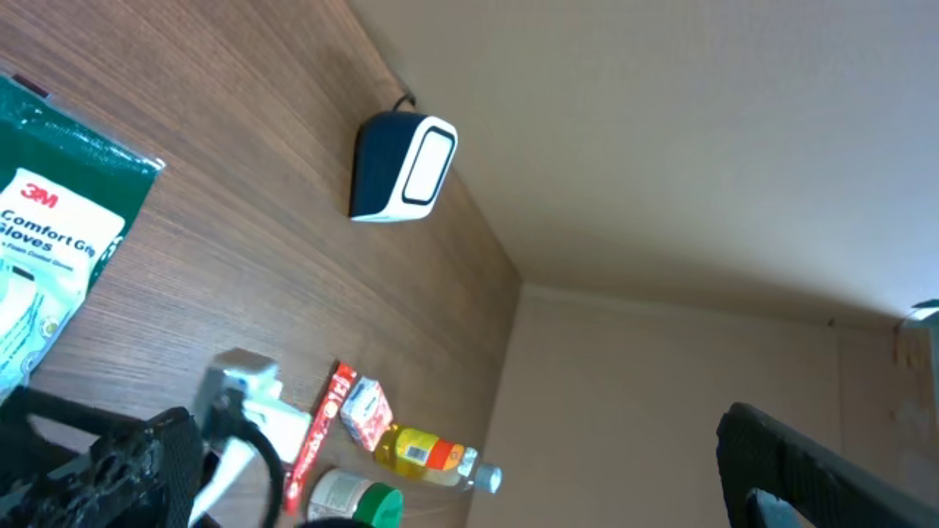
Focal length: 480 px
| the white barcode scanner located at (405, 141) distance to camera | 18 inches |
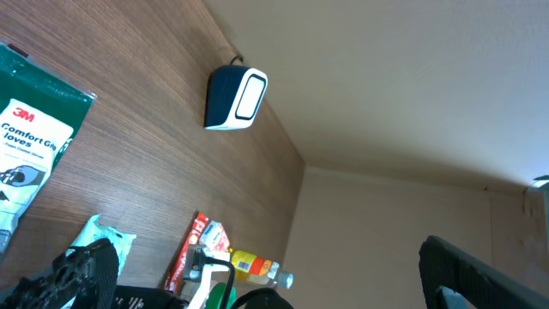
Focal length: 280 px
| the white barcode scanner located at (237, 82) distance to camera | 18 inches |
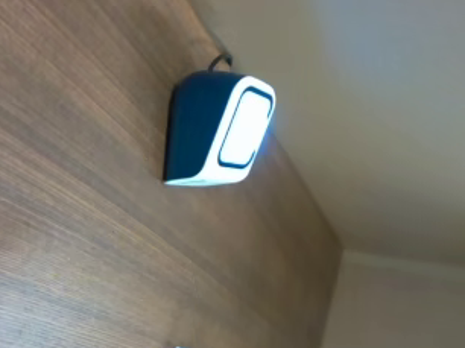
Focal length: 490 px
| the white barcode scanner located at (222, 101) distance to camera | 18 inches |
